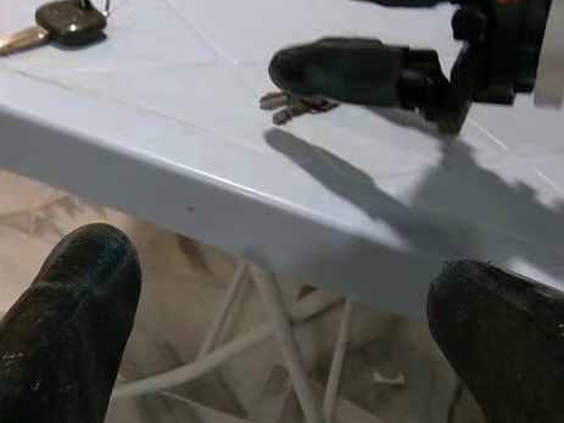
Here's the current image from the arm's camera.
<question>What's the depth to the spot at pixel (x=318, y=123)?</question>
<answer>255 mm</answer>
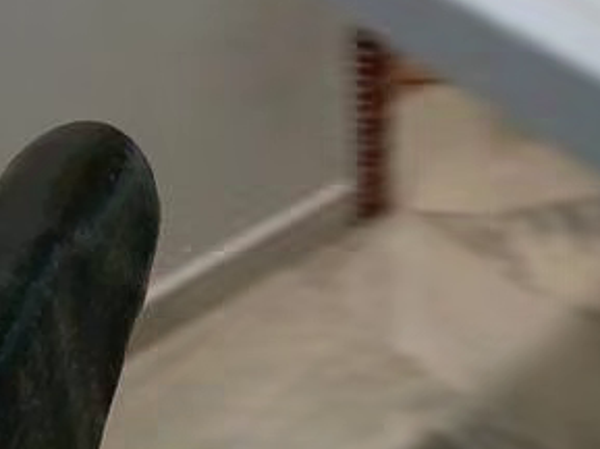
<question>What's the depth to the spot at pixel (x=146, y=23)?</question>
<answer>890 mm</answer>
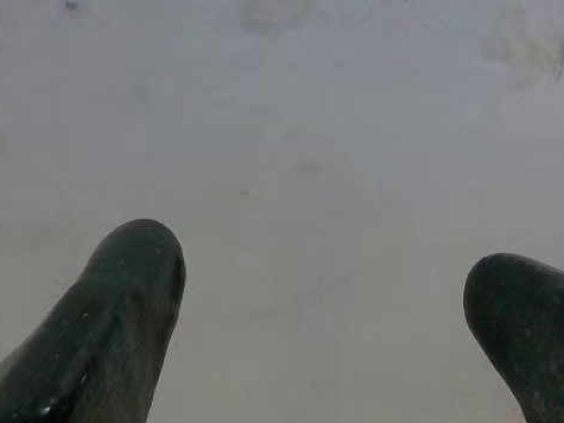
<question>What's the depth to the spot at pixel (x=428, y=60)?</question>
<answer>523 mm</answer>
